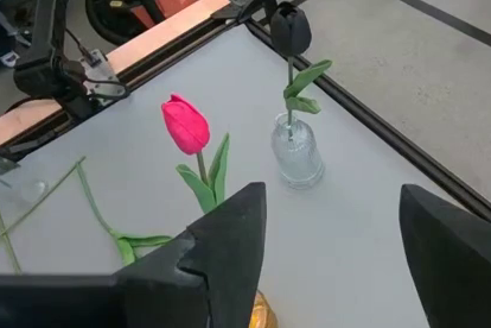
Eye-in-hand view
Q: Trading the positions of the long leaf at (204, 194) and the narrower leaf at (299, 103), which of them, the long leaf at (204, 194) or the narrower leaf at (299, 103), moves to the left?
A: the narrower leaf
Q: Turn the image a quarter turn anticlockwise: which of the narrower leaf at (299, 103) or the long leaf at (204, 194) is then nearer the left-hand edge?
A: the narrower leaf
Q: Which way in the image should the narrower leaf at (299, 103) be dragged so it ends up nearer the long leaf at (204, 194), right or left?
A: left
